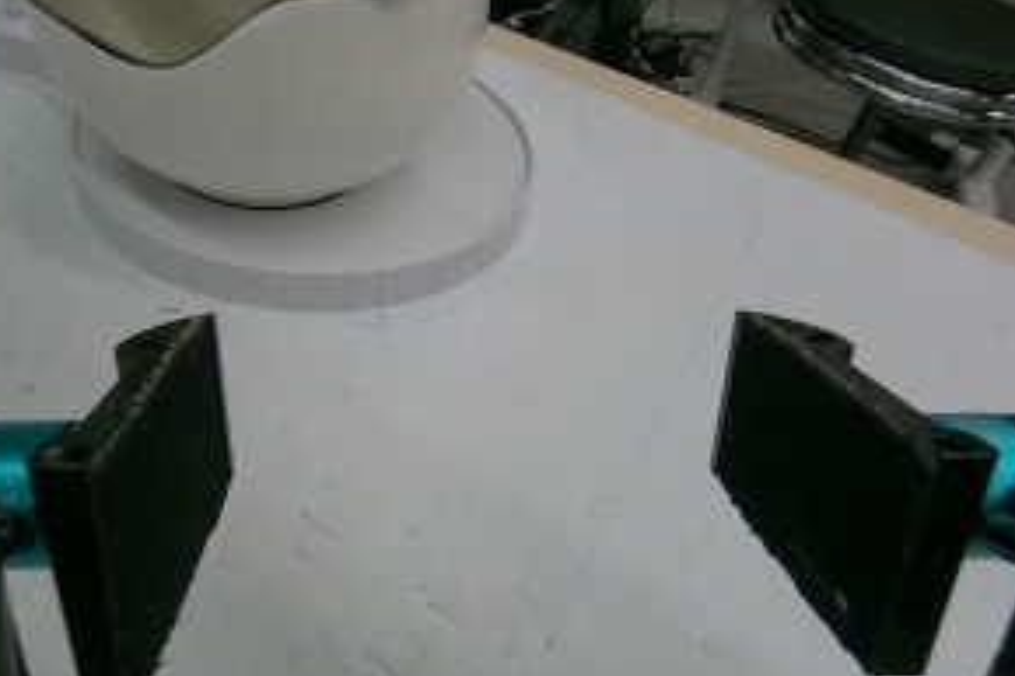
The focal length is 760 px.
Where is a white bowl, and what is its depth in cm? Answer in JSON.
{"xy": [267, 89], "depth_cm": 18.7}
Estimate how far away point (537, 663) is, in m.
0.17
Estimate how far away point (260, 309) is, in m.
0.23
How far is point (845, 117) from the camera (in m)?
1.84
